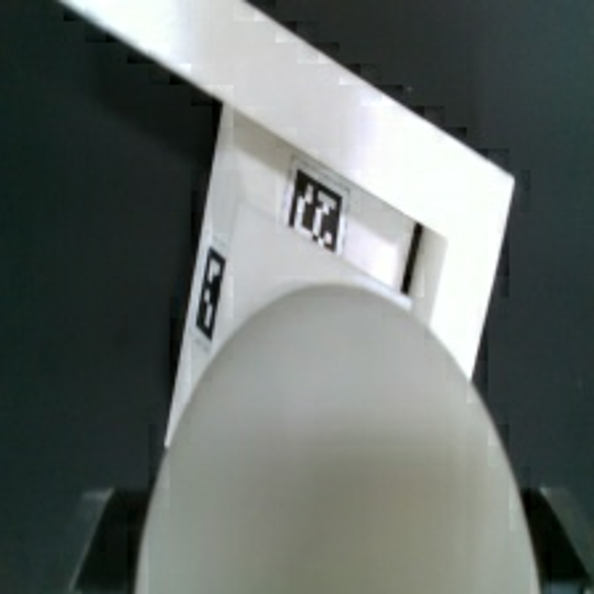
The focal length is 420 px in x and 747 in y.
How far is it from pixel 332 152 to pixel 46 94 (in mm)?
123

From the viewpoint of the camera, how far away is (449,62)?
18.3cm

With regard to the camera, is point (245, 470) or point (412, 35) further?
point (412, 35)

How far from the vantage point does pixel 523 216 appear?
191 millimetres

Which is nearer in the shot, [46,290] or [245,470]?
[245,470]

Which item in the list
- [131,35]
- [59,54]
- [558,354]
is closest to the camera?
[131,35]

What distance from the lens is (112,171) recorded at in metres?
0.18

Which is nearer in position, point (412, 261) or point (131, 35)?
point (131, 35)

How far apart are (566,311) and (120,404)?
0.21m

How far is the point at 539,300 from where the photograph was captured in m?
0.20

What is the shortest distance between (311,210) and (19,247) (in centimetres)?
12.8

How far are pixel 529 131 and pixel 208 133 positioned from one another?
0.14 meters

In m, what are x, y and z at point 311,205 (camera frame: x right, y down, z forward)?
(0.004, -0.020, 0.174)

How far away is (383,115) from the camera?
156 mm

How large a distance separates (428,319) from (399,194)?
3.1cm

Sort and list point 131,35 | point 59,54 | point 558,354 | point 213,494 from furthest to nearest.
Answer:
point 558,354, point 59,54, point 131,35, point 213,494

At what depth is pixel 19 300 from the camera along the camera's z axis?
18.7 cm

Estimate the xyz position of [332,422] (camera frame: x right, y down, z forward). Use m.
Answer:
(0.005, 0.012, 0.069)

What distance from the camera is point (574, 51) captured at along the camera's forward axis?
0.18 metres

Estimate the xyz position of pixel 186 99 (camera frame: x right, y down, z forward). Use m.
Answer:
(-0.049, -0.047, 0.181)

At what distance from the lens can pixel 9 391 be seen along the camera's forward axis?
19.1 centimetres

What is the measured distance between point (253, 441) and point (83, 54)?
15.4 cm

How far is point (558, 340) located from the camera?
0.20 metres
